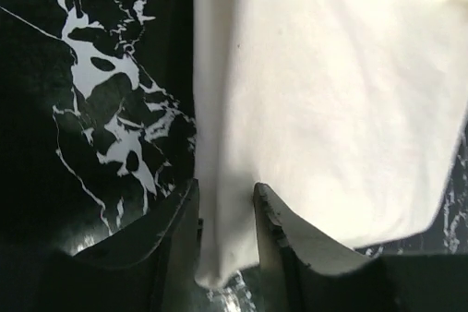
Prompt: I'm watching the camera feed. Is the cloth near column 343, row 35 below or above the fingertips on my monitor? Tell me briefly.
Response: In the camera image, the cloth near column 343, row 35 is above the fingertips.

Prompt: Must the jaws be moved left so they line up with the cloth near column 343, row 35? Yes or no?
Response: No.

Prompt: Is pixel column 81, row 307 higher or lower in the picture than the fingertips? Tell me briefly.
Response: In the picture, pixel column 81, row 307 appears lower than the fingertips.

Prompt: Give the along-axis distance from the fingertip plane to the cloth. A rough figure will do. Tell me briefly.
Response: 102 millimetres more.

